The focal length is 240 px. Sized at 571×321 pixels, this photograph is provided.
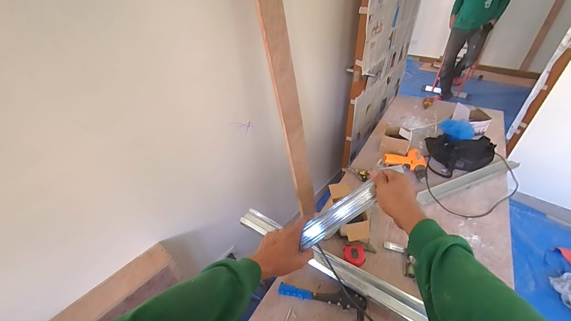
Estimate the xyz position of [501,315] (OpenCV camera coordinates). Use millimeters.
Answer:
(223, 160, 253)

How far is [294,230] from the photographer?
0.542 metres

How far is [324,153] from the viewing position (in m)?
1.618

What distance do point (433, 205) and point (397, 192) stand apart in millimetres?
569

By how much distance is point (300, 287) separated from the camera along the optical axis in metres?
0.744

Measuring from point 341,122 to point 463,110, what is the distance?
64.7 cm

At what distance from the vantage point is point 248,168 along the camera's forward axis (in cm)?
111.4

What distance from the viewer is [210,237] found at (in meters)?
1.084

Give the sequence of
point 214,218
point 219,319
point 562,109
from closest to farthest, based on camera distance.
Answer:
point 219,319 < point 214,218 < point 562,109

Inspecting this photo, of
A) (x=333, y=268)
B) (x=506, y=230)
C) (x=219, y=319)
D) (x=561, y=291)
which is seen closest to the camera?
(x=219, y=319)

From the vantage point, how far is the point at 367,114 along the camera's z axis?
149.8 cm

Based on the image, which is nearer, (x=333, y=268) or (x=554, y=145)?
(x=333, y=268)

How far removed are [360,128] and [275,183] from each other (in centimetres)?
66.0

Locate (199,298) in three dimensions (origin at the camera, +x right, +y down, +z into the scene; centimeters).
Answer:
(-12.1, 19.5, 34.5)

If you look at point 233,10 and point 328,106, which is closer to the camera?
point 233,10

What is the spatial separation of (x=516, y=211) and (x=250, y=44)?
196.3 cm

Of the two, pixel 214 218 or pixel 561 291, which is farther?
pixel 561 291

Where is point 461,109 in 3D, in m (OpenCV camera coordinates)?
(0.851, -0.247, 1.179)

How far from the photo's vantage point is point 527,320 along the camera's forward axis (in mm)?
239

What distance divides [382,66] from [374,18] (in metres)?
0.326

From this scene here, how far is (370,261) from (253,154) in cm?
62.7

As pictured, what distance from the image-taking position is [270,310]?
0.675 m

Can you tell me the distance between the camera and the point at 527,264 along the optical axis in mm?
1405
